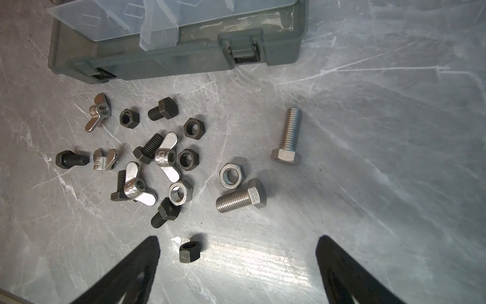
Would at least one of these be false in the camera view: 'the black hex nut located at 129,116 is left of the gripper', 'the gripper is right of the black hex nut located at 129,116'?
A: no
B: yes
A: no

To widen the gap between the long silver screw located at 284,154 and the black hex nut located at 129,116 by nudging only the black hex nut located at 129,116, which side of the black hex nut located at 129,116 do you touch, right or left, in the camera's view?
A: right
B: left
A: right

